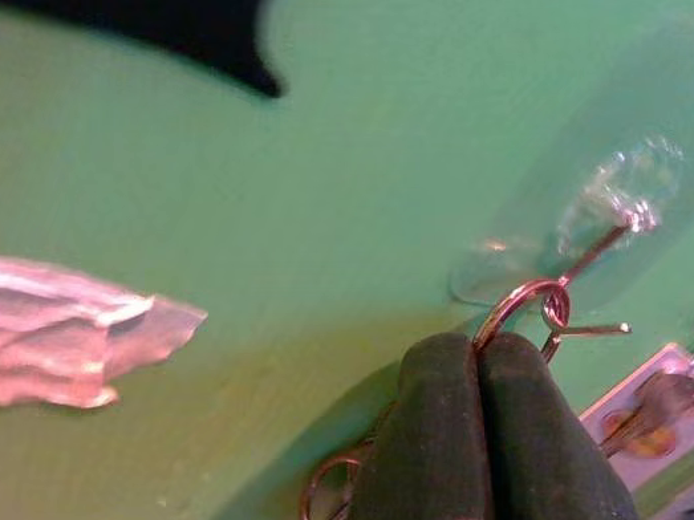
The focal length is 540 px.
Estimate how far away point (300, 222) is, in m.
0.080
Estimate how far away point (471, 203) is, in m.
0.092
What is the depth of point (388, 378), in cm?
11.5
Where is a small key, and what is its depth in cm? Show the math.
Pixel: (669, 397)
Edges: (639, 387), (659, 426)
Apparent size = sqrt((659 - 639)**2 + (426 - 387)**2) = 44 px
True size ~ 1.6 cm
Distance from the camera = focal length * true size / apparent size = 540 * 1.6 / 44 = 19.6 cm
